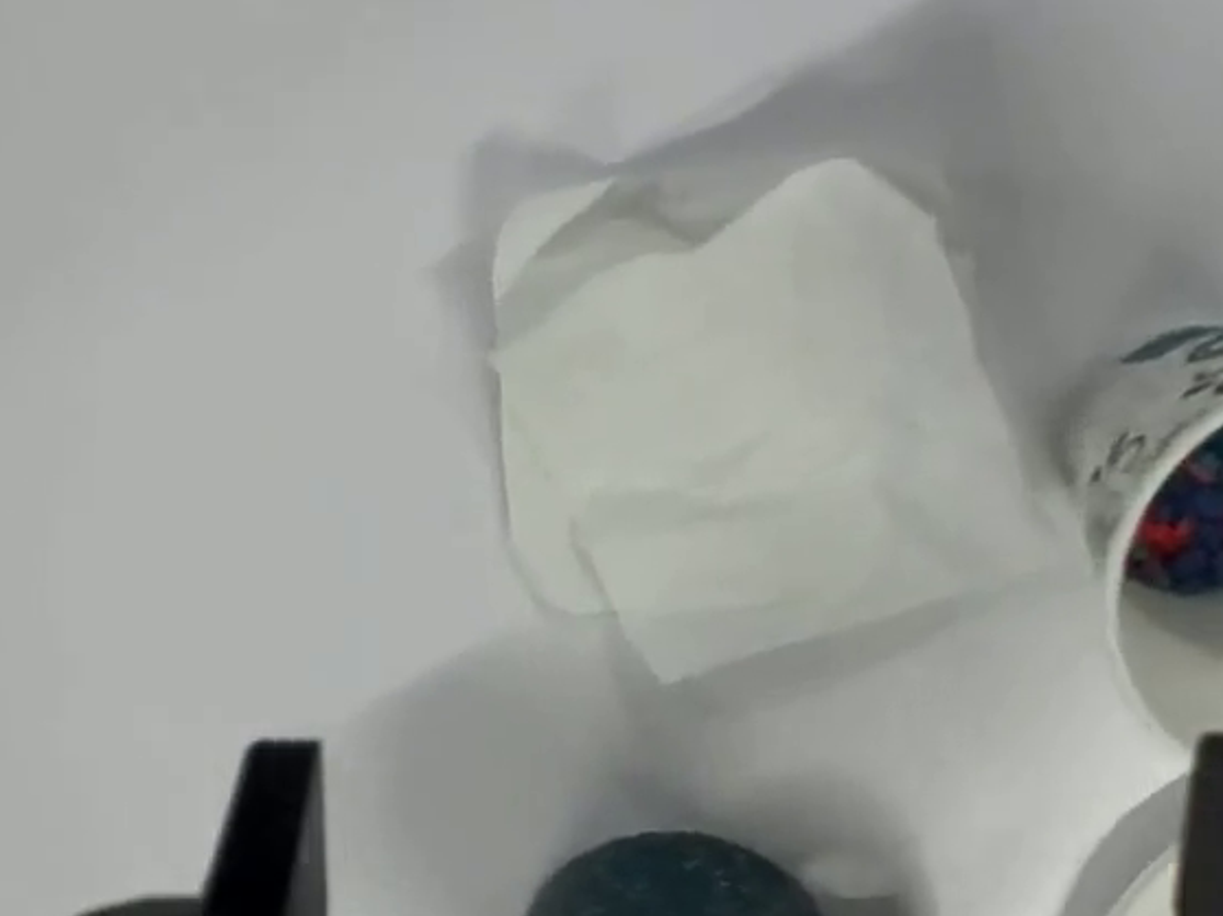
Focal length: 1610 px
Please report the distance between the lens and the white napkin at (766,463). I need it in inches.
about 16.8 in
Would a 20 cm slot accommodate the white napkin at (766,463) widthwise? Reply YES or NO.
YES
